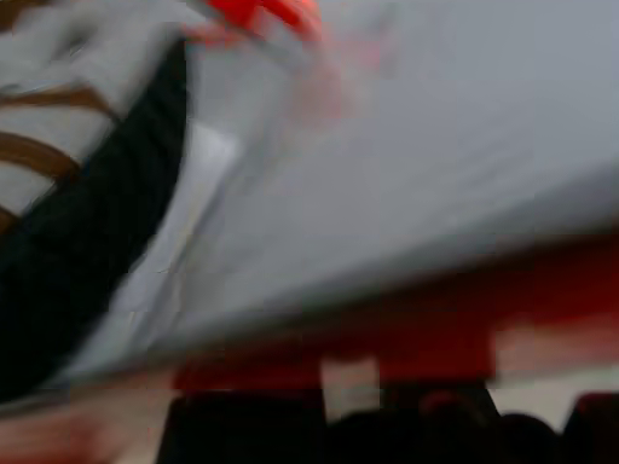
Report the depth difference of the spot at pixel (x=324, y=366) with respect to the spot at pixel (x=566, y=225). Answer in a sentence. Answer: The camera's distance to the spot at pixel (x=324, y=366) is greater than its distance to the spot at pixel (x=566, y=225) by 2.3 cm.
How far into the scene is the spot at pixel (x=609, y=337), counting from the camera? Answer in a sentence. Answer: From the lens, the spot at pixel (x=609, y=337) is about 6.6 cm away.
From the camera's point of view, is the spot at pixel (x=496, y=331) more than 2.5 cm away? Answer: Yep.
